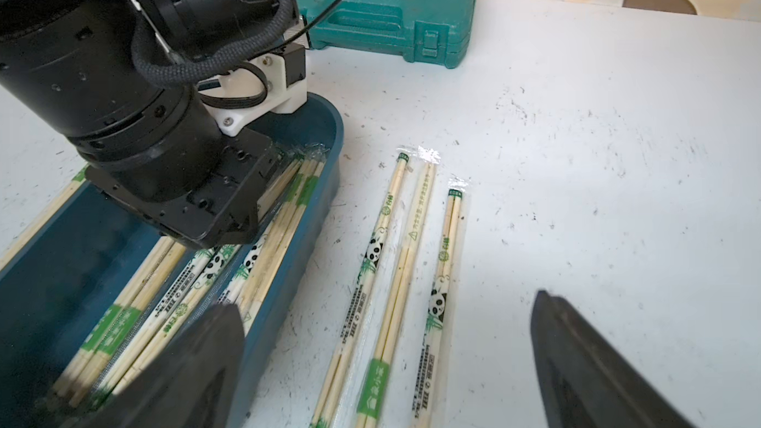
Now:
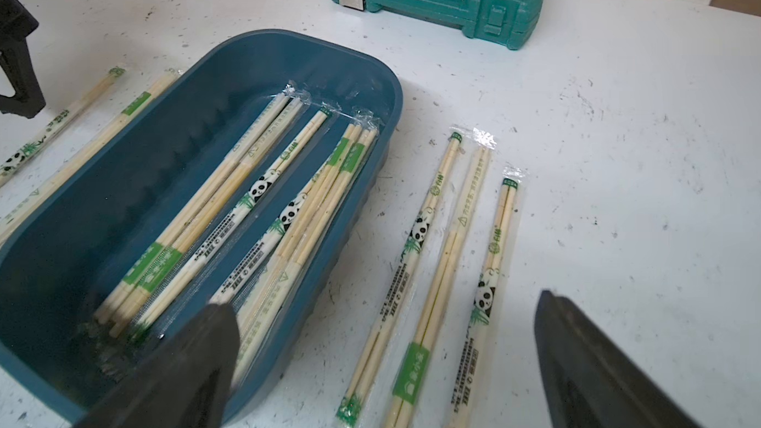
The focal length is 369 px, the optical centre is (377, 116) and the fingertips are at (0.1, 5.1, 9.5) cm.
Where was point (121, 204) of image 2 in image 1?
[75, 271]
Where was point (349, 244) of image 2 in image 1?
[307, 274]
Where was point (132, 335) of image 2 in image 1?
[92, 401]
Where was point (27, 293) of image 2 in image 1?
out of view
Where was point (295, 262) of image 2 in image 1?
[257, 301]
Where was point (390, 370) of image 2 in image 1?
[353, 389]
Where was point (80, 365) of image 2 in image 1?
out of view
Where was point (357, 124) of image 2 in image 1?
[311, 159]
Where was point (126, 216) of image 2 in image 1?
[80, 283]
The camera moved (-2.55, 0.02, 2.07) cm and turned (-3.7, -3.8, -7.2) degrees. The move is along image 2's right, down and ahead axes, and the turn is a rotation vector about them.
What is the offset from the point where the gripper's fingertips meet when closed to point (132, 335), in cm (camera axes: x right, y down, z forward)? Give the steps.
In image 1: (92, 401)
Lens distortion: small, but non-square pixels can throw off triangulation
Depth by eye ≈ 22.7 cm
Right of the camera ≈ -15.2 cm
Down from the camera ≈ 12.6 cm
Offset = (right, down, depth) − fingertips = (-15.2, 12.6, 22.7) − (0.1, 5.1, 9.5) = (-15.3, 7.5, 13.2) cm
Would the fingertips close on that exact spot? no
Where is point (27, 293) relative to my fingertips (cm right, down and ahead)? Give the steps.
In image 1: out of view, so can't triangulate
Depth by eye ≈ 20.6 cm
Right of the camera ≈ -19.6 cm
Down from the camera ≈ 9.2 cm
Offset = (right, down, depth) − fingertips = (-19.6, 9.2, 20.6) − (0.1, 5.1, 9.5) = (-19.7, 4.1, 11.1) cm
Would the fingertips close on that exact spot? no
